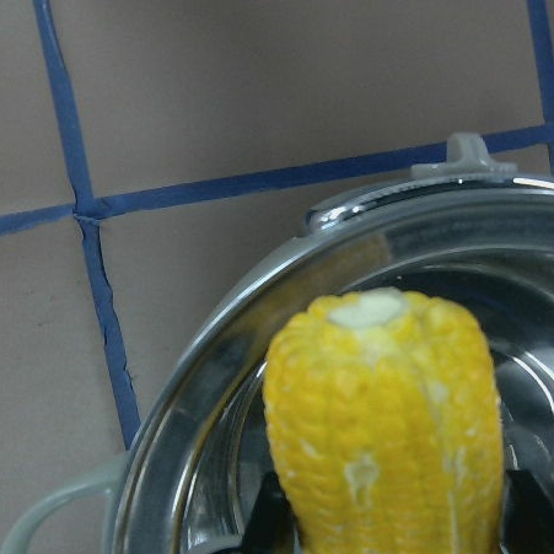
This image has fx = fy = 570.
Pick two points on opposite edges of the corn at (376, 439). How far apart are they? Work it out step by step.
Physical span ≈ 5.9 cm
Endpoints: (269, 439), (500, 439)
Span in pixels = 500 - 269 = 231 px
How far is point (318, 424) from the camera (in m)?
0.13
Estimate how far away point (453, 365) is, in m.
0.14
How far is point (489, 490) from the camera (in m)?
0.14
